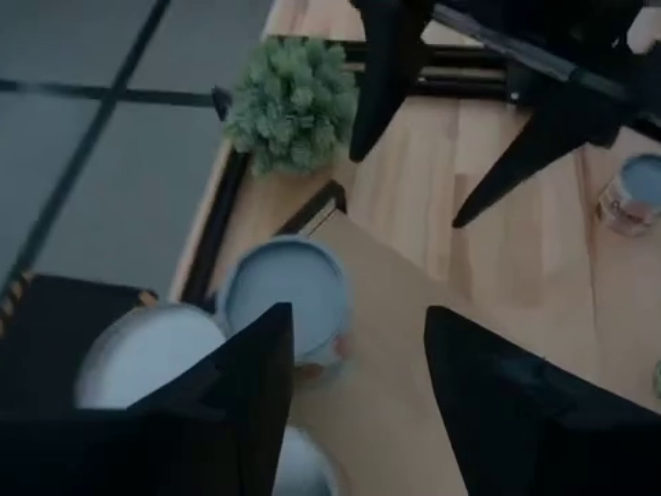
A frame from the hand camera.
1. If the robot pushed the small green plant seen at (292, 109) sideways toward the silver-topped can seen at (650, 186), would it push to the left or right, as seen by the camera?
right
2. In the image, which direction should the small green plant seen at (292, 109) be nudged to increase its distance from the silver-topped can seen at (650, 186), left or right?
left
